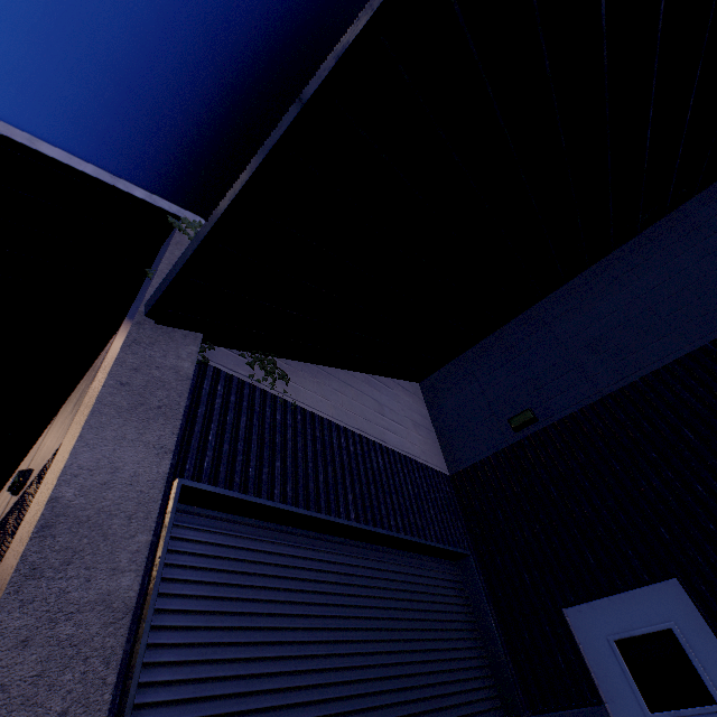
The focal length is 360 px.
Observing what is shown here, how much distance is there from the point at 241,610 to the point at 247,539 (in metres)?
0.59

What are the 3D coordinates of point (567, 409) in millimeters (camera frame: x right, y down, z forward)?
(3670, 895, 6297)

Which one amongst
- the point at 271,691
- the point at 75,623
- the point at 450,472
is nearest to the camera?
the point at 75,623

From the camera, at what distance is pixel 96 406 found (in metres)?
2.86

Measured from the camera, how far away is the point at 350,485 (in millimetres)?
4863

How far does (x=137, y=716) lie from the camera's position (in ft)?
7.59

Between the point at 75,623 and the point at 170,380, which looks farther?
the point at 170,380

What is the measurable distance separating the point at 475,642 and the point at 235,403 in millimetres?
4859

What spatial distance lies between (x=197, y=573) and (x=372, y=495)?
8.45 ft

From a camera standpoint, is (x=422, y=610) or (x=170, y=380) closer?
(x=170, y=380)

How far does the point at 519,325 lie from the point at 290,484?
19.7 feet

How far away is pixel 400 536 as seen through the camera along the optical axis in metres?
4.91

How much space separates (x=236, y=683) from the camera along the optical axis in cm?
280

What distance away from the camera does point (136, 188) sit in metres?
4.92

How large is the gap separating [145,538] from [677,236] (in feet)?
28.7

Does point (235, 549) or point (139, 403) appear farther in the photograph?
point (235, 549)

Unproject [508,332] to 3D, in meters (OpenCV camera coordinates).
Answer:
(3.29, -0.58, 7.88)

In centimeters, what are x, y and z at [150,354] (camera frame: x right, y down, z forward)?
(-203, -4, 351)

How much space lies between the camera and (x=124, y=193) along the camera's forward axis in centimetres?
480

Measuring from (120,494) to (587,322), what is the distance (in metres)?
7.51

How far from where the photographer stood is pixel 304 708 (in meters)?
3.05

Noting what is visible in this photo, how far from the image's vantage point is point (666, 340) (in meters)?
5.73

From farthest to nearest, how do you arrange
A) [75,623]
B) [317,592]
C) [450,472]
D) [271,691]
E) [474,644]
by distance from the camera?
[450,472] > [474,644] > [317,592] > [271,691] > [75,623]
